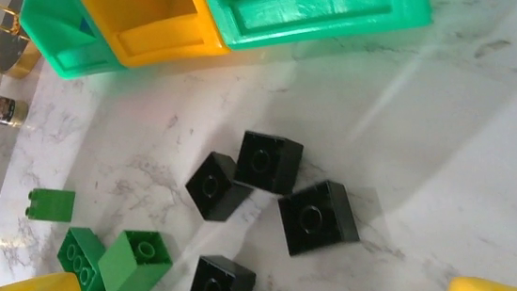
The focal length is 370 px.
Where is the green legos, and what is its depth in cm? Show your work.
Location: (134, 262)
Edge pixels: (98, 269), (169, 255)
Span in the image = √((169 - 98)² + (269 - 255)²) = 72 px
Real span ≈ 5.2 cm
Distance from the camera = focal length · real span / span in the image = 370 · 5.2 / 72 = 26.7 cm
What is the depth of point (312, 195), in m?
0.188
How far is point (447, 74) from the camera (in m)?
0.181
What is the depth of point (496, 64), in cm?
16.9
